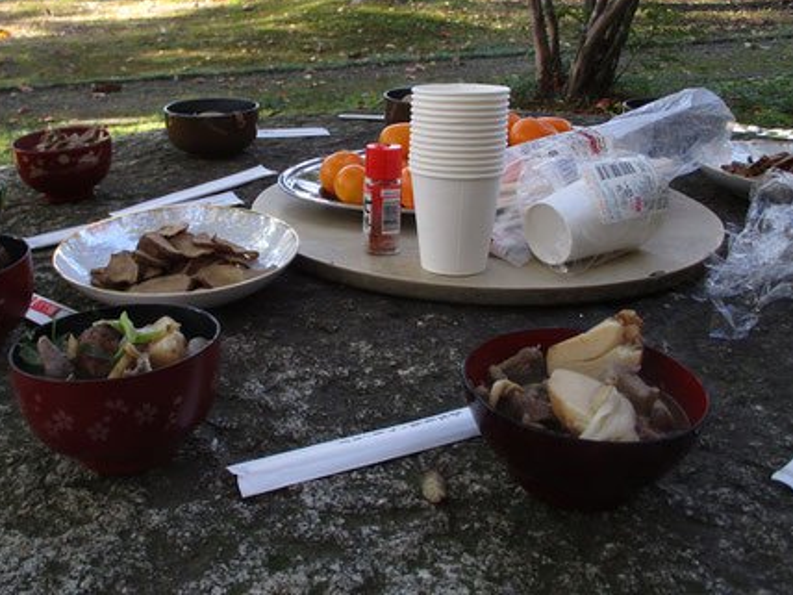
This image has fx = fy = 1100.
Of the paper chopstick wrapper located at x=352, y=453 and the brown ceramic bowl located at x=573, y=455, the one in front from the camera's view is the brown ceramic bowl.
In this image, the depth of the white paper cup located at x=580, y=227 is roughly 78.2 cm.
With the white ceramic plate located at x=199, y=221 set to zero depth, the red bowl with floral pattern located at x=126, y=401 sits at -33.7 cm.
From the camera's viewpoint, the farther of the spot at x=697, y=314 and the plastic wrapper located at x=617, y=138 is the plastic wrapper located at x=617, y=138.
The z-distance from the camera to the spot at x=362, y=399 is 68.7 cm.
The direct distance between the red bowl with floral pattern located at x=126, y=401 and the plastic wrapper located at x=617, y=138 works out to 60.7 cm.
